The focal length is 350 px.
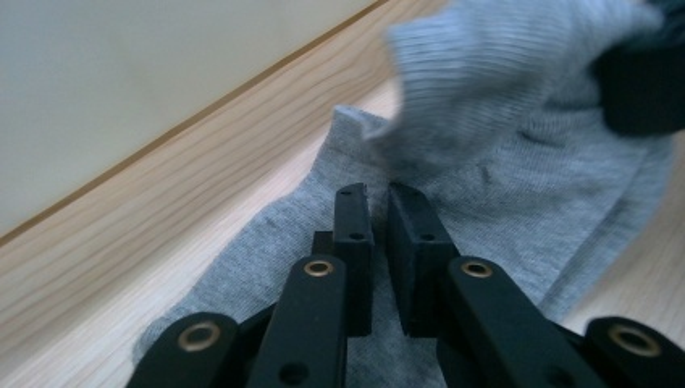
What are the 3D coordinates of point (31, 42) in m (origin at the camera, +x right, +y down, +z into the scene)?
(-0.077, -0.037, 0.086)

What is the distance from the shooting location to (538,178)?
9.3 cm

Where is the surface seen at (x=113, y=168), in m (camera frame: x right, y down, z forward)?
(-0.084, -0.009, 0.128)

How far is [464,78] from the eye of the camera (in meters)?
0.06

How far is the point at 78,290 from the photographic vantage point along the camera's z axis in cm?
10.9

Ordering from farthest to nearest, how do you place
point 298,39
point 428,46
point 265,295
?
point 298,39, point 265,295, point 428,46

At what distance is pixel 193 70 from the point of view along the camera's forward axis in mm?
123

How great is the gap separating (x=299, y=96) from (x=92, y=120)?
74 millimetres

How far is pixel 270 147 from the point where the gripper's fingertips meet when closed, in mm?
50

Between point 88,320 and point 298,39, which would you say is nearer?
point 88,320

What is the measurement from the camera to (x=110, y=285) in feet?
0.36

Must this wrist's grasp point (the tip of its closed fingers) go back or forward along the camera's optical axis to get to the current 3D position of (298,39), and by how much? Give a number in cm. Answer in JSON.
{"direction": "forward", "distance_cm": 3.8}

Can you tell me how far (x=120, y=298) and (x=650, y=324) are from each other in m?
0.16

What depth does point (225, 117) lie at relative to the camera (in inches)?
5.64

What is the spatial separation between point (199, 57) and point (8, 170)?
0.215 ft

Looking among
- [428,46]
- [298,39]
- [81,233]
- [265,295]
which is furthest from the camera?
[298,39]

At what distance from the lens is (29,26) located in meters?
0.08

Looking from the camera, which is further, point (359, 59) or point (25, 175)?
point (359, 59)

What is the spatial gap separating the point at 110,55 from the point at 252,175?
0.182 feet

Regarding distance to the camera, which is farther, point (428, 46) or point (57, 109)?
point (57, 109)

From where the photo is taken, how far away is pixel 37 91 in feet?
0.31

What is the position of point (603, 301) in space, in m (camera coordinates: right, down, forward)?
(0.072, 0.030, 0.096)

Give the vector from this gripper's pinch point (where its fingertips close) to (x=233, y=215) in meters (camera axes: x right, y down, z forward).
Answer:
(-0.047, 0.000, 0.007)

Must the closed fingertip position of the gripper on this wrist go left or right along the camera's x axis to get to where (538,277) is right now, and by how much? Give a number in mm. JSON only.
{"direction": "right", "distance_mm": 39}

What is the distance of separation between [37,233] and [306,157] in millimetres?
95

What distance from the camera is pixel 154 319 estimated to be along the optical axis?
10.3 cm

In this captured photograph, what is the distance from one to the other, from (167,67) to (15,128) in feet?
0.15
